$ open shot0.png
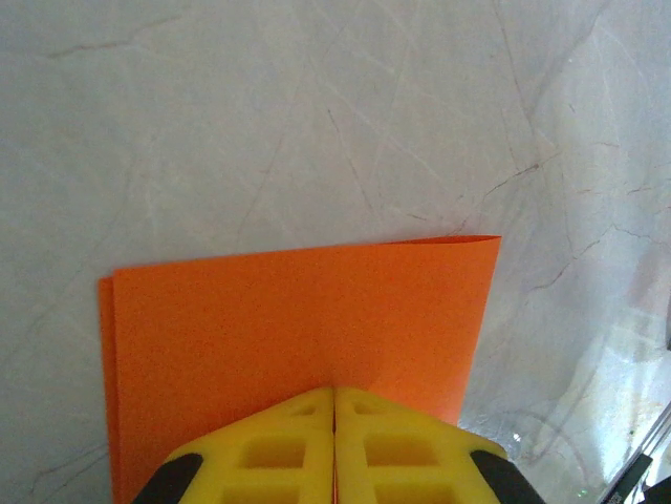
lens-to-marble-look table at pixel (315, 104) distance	7.0 centimetres
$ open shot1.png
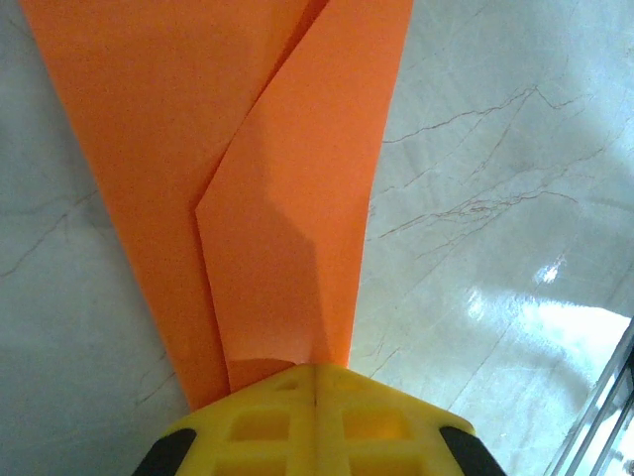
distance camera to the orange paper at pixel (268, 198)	7.6 centimetres
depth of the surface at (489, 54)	11.6 centimetres
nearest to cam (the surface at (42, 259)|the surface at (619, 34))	The surface at (42, 259)
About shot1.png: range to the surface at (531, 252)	14.6 centimetres
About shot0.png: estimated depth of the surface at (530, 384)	16.7 centimetres
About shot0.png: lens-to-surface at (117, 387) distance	6.2 centimetres
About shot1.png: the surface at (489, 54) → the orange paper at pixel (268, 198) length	8.8 centimetres
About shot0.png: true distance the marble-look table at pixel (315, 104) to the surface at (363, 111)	1.1 centimetres
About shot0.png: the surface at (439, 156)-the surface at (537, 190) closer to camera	The surface at (439, 156)
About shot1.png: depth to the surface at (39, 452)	6.5 centimetres
